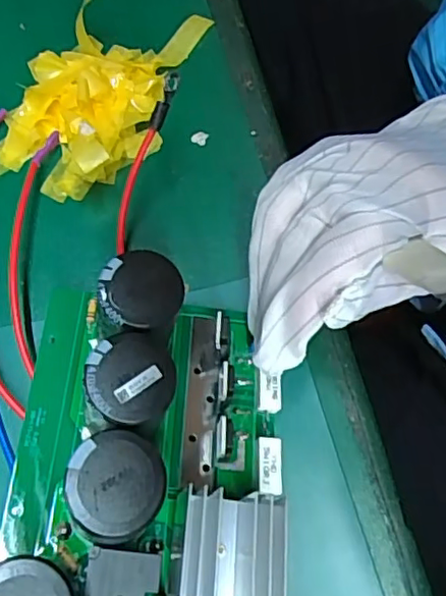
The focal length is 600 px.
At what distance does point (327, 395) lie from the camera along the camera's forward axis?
301 mm

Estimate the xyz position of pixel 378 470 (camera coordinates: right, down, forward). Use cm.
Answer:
(7.1, 7.8, 29.8)

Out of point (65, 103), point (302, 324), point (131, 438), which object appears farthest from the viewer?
point (65, 103)

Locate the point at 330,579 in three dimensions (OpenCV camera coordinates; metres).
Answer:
(0.045, 0.117, 0.277)

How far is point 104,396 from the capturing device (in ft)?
0.724

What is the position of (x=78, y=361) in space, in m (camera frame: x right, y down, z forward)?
(-0.066, 0.028, 0.278)

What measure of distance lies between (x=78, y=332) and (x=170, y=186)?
0.099m

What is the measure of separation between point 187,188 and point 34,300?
102mm

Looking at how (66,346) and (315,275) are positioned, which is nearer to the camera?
(315,275)

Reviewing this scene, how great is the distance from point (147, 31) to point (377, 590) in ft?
1.025

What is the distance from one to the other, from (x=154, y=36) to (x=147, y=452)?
9.85 inches

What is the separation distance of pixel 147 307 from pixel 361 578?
0.149 metres

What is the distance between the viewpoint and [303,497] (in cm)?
28.3

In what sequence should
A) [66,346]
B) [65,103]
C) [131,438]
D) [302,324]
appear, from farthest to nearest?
[65,103] > [66,346] > [302,324] > [131,438]

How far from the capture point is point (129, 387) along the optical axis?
22.3 centimetres

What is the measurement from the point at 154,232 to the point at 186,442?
4.33 inches

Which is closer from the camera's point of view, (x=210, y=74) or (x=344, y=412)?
(x=344, y=412)

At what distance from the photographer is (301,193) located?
254 millimetres

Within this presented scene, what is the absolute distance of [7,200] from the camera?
1.049ft

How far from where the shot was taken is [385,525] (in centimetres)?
28.8

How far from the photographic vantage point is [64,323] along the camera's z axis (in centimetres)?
28.2

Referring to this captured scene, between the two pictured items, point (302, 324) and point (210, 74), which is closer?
point (302, 324)

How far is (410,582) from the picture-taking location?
283mm
